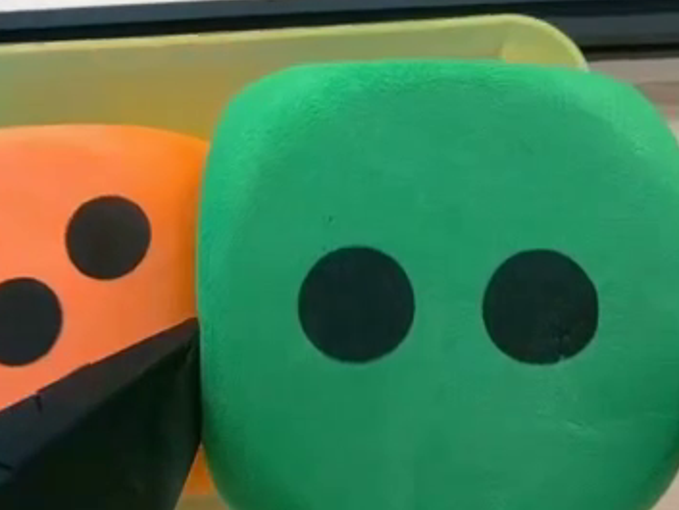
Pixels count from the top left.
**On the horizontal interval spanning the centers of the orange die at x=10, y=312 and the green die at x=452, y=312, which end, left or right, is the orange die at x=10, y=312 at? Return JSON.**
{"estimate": "left"}

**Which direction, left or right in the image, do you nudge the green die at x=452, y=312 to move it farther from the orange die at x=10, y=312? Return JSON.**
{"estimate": "right"}

